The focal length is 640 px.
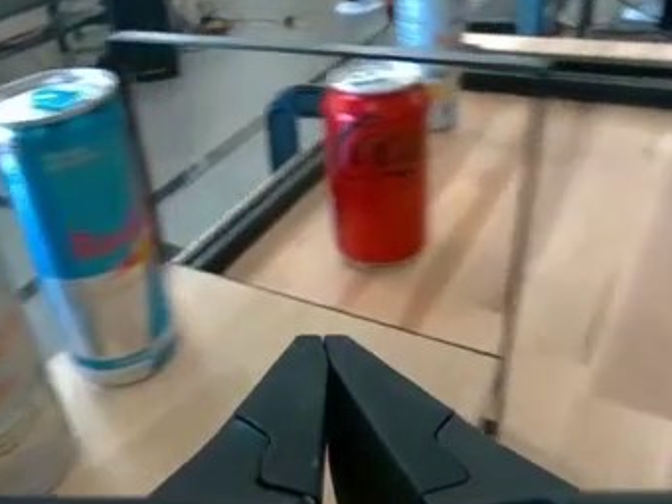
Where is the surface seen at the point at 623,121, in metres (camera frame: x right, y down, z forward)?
(0.252, -0.115, 0.595)

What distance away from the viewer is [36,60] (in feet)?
11.980

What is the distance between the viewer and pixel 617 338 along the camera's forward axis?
14.49 inches

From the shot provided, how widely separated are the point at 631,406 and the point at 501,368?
0.082 meters

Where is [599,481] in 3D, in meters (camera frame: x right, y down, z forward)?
(0.115, 0.101, 0.293)

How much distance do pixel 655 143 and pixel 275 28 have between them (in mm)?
3603

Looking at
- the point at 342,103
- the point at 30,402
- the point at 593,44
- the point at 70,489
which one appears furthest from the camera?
the point at 593,44

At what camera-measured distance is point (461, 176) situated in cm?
53.4

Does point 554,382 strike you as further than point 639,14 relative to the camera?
No

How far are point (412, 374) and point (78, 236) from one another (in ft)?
0.509

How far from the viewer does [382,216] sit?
41.0cm

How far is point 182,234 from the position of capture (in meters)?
2.156

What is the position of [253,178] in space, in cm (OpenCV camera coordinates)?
(-32.1, -28.1, 245.5)

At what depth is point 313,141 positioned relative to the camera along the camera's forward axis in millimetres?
569

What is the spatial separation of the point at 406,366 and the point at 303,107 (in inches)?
14.32

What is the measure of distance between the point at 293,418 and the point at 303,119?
56.6 centimetres

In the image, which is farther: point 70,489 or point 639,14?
point 639,14

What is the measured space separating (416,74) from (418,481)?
350mm

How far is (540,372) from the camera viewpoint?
349 mm

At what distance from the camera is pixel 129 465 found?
0.831ft

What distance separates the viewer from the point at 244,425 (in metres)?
0.071

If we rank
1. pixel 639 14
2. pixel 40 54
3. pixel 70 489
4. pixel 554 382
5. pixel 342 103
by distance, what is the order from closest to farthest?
pixel 70 489 < pixel 554 382 < pixel 342 103 < pixel 639 14 < pixel 40 54

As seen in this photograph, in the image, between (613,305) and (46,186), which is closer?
(46,186)
